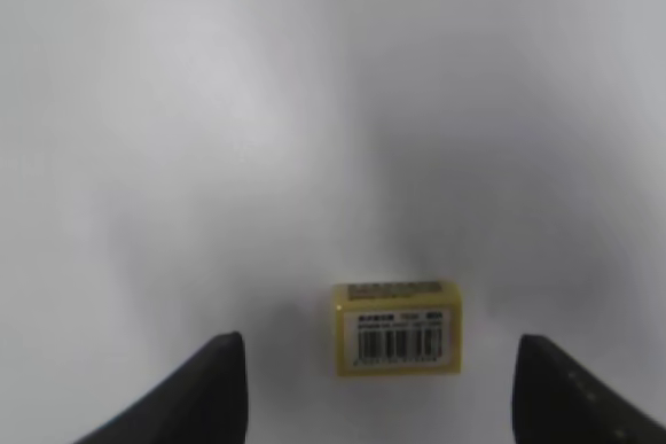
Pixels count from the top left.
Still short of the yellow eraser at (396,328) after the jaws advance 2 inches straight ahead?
nope
